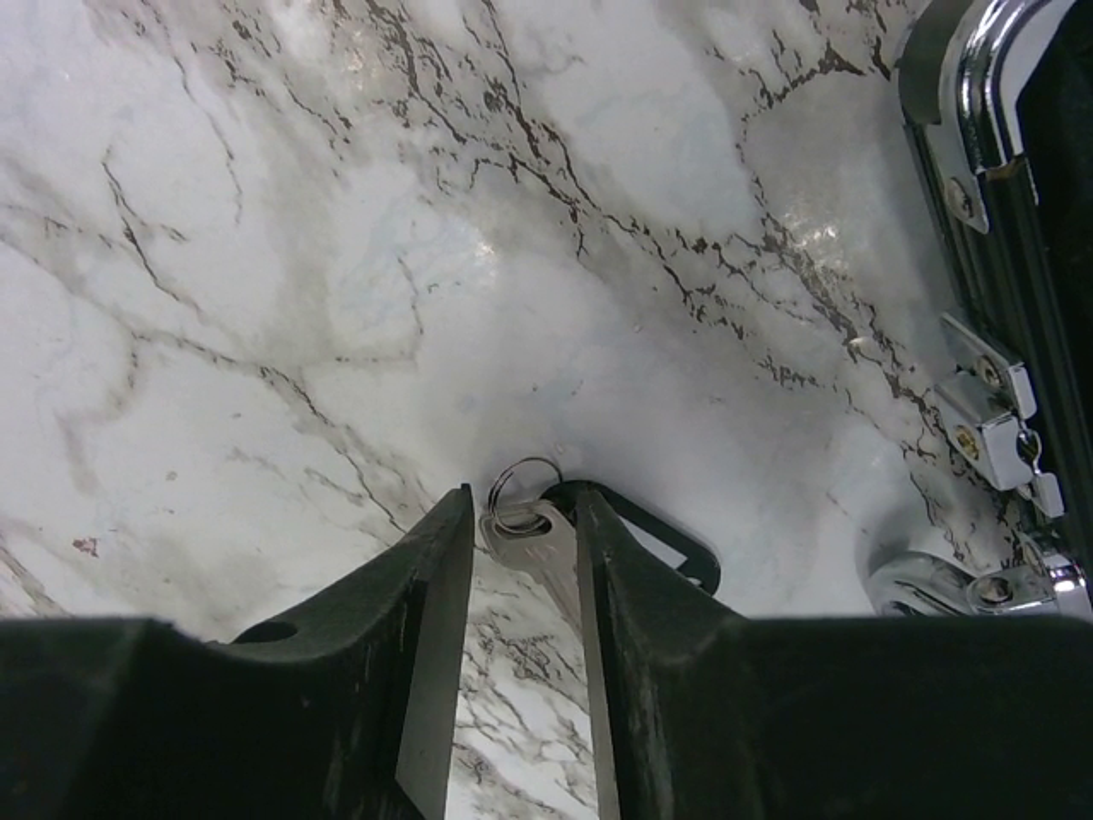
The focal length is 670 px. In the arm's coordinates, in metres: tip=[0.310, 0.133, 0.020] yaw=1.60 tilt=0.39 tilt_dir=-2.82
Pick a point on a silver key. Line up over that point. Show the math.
Silver key: at (543, 554)
Where the gripper would land: (528, 484)
Error right in the image: about 0.003 m
Error up in the image: about -0.020 m
Image right, in the arm's axes = (cos(yaw), sin(yaw)) = (cos(1.60), sin(1.60)) = (-0.029, 1.000)
Image up, in the arm's axes = (-sin(yaw), cos(yaw)) = (-1.000, -0.029)
Move = error right * image right + error up * image up = 0.003 * (-0.029, 1.000) + (-0.020) * (-1.000, -0.029) = (0.020, 0.004) m
Goal = tip + move = (0.310, 0.133) + (0.020, 0.004) = (0.330, 0.137) m
Distance to move = sqrt(0.020^2 + 0.004^2) = 0.02040 m
Lined up to begin with (within 0.02 m)? 0.02040 >= 0.02, so no
